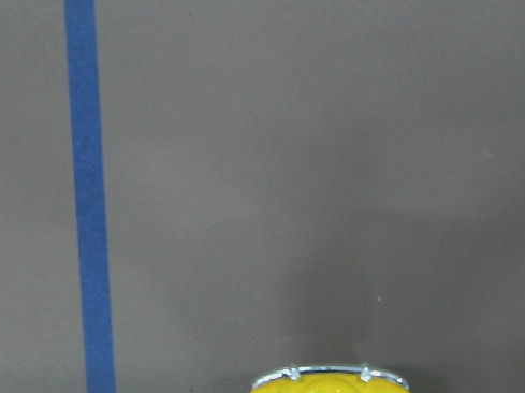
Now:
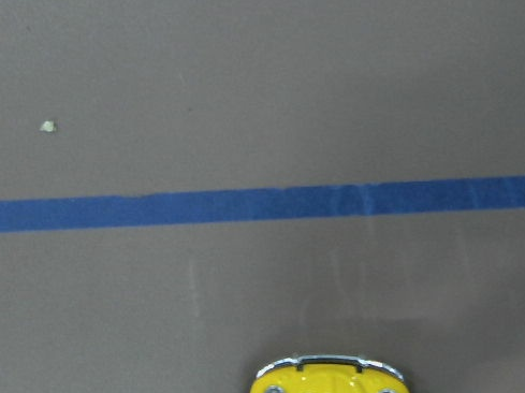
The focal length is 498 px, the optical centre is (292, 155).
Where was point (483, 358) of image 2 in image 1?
out of view
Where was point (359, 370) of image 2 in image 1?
moved
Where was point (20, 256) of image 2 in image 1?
out of view
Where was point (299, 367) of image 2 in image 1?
moved
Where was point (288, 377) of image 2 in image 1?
moved
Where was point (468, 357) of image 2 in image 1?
out of view
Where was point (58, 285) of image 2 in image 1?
out of view
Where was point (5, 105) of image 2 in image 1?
out of view
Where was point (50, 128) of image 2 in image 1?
out of view
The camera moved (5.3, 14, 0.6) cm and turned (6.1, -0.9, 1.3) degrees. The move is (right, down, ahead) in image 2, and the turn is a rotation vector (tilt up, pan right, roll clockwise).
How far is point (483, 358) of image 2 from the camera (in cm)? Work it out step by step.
Match in image 1: out of view, so can't triangulate
Depth by eye ≈ 15.6 cm
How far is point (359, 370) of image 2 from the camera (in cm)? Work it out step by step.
Match in image 1: it moved, so can't triangulate
Depth by eye ≈ 14.5 cm
